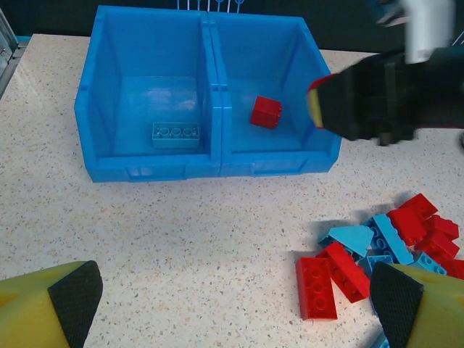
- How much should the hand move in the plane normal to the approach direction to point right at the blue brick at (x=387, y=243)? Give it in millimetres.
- Right: 181 mm and down: 153 mm
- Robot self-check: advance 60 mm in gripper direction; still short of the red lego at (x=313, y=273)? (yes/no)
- Yes
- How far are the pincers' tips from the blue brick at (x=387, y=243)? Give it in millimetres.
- Roughly 308 mm
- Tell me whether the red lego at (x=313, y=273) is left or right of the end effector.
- Right
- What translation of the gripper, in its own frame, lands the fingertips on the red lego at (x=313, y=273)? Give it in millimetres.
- Right: 86 mm, down: 167 mm and forward: 161 mm
